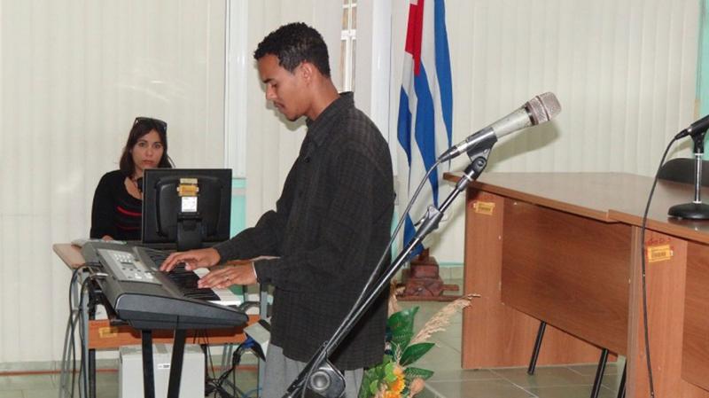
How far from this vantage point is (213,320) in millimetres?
2340

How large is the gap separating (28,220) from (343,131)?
2.92m

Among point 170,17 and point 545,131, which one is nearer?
point 170,17

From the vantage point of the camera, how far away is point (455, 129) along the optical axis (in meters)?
6.34

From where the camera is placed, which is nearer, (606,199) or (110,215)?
(606,199)

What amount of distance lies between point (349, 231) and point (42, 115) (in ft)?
9.68

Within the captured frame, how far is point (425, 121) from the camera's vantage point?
16.6 feet

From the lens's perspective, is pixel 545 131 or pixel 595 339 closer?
pixel 595 339

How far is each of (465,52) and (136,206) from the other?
2.57 metres

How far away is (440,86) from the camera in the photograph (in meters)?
5.07

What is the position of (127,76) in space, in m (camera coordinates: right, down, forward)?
(-1.08, -0.58, 4.88)

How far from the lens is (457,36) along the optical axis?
246 inches

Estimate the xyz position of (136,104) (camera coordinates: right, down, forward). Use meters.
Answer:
(-1.04, -0.45, 4.91)

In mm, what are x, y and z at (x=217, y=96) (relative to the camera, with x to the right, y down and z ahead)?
(-676, -507, 5055)

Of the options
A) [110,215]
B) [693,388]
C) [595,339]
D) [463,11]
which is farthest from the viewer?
[463,11]

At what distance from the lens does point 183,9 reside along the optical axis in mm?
4957

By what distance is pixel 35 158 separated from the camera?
4770 mm

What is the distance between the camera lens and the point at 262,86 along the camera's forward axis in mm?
5016

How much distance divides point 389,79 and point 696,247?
3066mm

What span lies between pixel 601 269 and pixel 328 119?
5.59ft

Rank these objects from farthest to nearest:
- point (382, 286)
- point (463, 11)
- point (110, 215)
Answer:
point (463, 11) > point (110, 215) > point (382, 286)

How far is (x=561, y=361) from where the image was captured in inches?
184

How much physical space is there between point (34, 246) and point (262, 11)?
1.57 metres
